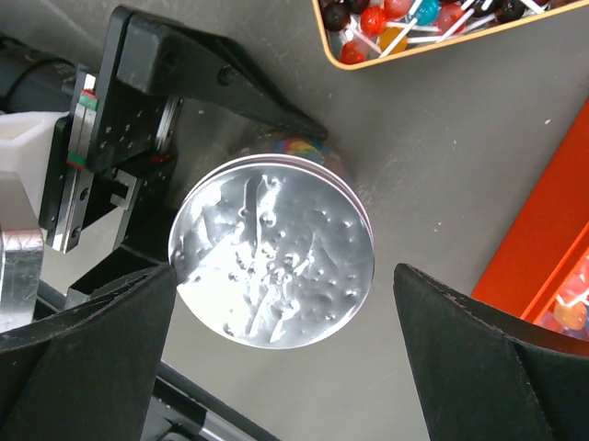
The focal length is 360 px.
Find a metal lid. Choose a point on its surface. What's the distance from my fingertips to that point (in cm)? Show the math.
Where the fingertips would meet: at (285, 272), depth ≈ 14.9 cm
Metal lid: at (271, 250), depth ≈ 14.2 cm
Forward = object depth - fingertip depth = 14.2 - 14.9 = -0.7 cm
Right of the fingertips ≈ -0.6 cm
Down from the fingertips ≈ -1.0 cm
Distance = sqrt(forward^2 + right^2 + down^2) = sqrt((-0.7)^2 + (-0.6)^2 + (-1.0)^2) = 1.4 cm
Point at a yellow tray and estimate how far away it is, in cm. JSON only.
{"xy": [338, 64], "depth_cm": 16.0}
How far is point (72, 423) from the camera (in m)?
0.08
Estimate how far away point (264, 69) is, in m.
0.21
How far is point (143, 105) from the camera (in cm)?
15.3
